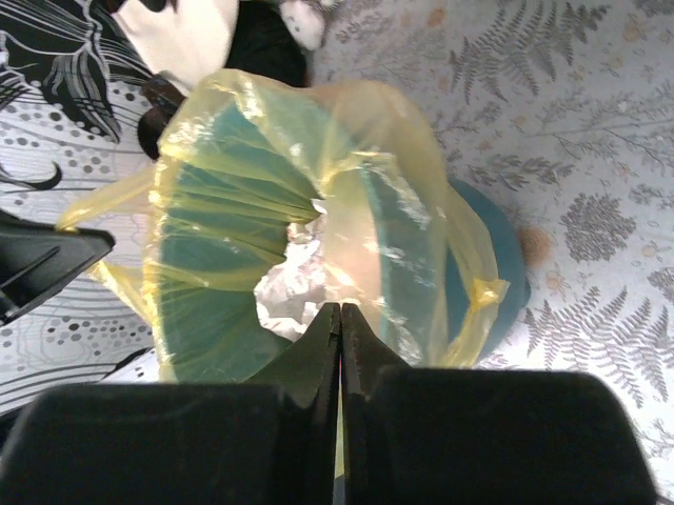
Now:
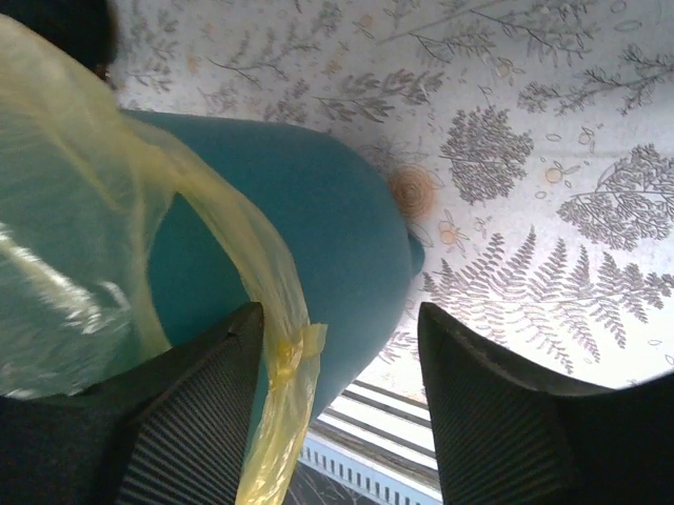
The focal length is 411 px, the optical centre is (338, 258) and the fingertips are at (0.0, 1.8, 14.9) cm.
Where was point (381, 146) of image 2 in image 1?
[512, 208]
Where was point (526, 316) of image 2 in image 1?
[608, 354]
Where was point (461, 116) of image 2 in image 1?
[582, 197]
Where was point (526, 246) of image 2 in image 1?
[617, 300]
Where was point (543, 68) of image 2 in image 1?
[653, 176]
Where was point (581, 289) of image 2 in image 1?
[659, 340]
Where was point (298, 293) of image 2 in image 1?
[492, 259]
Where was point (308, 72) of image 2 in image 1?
[463, 145]
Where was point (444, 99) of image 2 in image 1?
[571, 183]
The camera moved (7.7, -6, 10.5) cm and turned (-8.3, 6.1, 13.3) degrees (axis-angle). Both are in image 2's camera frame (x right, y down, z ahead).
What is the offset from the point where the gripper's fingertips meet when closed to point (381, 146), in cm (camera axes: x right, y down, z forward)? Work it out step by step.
In image 1: (512, 208)
Lens distortion: small
Corrected for the turn = (512, 208) rotated by (8.3, -6.1, -13.3) degrees = (445, 115)
Parallax in x = 445 − 381 = 64 px
Pixels from centre = 445 − 338 = 107 px
Depth = (focal length × move right − pixels from centre × move ahead) ÷ parallax = (411 × 7.7 − 107 × 10.5) ÷ 64 = (3164.7 − 1123.5) ÷ 64 = 2041.2 ÷ 64 = 31.9 cm
Right of the camera = (x − centre x) × depth ÷ focal length = (381 − 338) × 31.9 ÷ 411 = 3.3 cm
Down from the camera = (y − centre y) × depth ÷ focal length = (146 − 258) × 31.9 ÷ 411 = -8.7 cm
Offset = (right, down, depth) − fingertips = (3.3, -8.7, 31.9) − (0.0, 1.8, 14.9) = (3.3, -10.5, 17.0) cm
If I closed now, would that point be between the fingertips? no
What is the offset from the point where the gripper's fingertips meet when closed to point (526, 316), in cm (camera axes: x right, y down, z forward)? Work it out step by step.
In image 1: (608, 354)
Lens distortion: small
Corrected for the turn = (608, 354) rotated by (8.3, -6.1, -13.3) degrees = (554, 235)
Parallax in y = 235 − 316 = -81 px
Pixels from centre = 235 − 258 = -23 px
Depth = (focal length × move down − pixels from centre × move ahead) ÷ parallax = (411 × (-6) − (-23) × 10.5) ÷ (-81) = (-2466 − (-241.5)) ÷ (-81) = -2224.5 ÷ (-81) = 27.5 cm
Right of the camera = (x − centre x) × depth ÷ focal length = (526 − 338) × 27.5 ÷ 411 = 12.6 cm
Down from the camera = (y − centre y) × depth ÷ focal length = (316 − 258) × 27.5 ÷ 411 = 3.9 cm
Offset = (right, down, depth) − fingertips = (12.6, 3.9, 27.5) − (0.0, 1.8, 14.9) = (12.6, 2.1, 12.6) cm
If I closed now, would that point be between the fingertips? no
